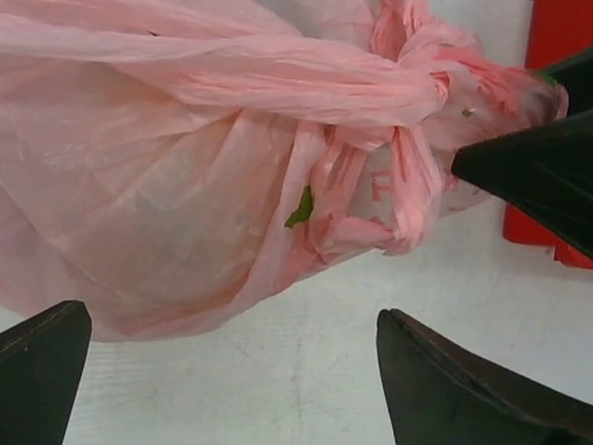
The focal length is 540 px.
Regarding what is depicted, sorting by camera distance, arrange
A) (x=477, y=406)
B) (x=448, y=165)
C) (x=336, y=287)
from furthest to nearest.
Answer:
(x=336, y=287) > (x=448, y=165) > (x=477, y=406)

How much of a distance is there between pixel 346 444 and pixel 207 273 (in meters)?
0.293

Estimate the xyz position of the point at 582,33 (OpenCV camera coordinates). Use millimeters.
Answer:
(219, -144, 440)

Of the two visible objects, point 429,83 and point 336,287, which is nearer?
point 429,83

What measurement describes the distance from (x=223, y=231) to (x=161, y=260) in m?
0.024

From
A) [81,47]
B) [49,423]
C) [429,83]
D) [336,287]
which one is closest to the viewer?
[49,423]

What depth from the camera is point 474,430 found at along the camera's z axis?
0.279 feet

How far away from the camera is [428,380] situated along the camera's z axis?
4.19 inches

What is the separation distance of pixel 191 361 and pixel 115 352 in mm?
54

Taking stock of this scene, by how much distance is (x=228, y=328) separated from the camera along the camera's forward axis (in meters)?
0.378

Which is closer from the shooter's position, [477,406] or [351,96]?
[477,406]

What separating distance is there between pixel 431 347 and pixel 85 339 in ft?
0.300

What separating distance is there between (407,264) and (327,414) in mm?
138

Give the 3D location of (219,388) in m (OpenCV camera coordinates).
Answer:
(-0.055, 0.119, 0.376)

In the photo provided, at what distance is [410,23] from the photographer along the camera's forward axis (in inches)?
8.71

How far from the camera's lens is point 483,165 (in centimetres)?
23.3

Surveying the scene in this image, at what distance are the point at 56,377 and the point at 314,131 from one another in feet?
0.370

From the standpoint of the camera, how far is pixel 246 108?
175 mm

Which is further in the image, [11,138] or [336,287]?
[336,287]

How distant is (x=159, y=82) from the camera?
6.34 inches

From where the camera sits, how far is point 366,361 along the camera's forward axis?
435 mm

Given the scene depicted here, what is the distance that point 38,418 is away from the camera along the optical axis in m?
0.110

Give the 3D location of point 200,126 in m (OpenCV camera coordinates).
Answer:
(-0.031, -0.031, 0.173)
